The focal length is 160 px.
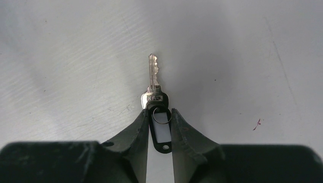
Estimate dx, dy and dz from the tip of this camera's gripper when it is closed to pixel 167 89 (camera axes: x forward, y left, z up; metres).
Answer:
(0.001, -0.007, 0.021)

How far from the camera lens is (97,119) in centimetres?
15.9

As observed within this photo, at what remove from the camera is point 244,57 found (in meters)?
0.142

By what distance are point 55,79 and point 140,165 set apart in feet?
0.411

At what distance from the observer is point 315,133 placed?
0.489 feet

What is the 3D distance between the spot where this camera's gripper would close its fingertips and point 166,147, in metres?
0.031

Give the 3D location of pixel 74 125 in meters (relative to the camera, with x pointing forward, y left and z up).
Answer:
(0.162, 0.087, -0.032)

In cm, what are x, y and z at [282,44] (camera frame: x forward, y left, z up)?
(13.8, -10.3, 4.2)

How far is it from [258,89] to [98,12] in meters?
0.157

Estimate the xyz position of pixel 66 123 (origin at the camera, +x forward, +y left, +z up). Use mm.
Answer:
(162, 94, -30)

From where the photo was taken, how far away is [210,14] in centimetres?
13.8

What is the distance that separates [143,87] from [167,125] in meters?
0.041

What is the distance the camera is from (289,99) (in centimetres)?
14.5

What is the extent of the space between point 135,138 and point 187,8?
0.115 metres

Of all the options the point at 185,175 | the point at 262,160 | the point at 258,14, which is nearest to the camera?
the point at 262,160

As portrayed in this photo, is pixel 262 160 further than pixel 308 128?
No

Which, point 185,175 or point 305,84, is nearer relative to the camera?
point 185,175

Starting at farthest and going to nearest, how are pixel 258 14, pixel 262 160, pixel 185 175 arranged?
pixel 258 14 → pixel 185 175 → pixel 262 160

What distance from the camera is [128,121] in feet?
0.517

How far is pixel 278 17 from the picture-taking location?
0.443ft

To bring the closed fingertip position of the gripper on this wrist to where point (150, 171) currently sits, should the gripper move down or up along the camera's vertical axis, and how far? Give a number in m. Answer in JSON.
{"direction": "down", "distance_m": 0.061}

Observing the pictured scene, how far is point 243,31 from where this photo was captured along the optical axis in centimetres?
13.8

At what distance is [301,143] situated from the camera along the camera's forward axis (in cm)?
15.1

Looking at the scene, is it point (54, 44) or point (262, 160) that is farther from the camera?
point (54, 44)

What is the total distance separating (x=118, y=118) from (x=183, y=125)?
0.079 meters

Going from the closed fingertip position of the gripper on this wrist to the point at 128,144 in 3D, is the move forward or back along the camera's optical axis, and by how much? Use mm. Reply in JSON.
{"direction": "back", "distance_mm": 77}

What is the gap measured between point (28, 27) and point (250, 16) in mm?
197
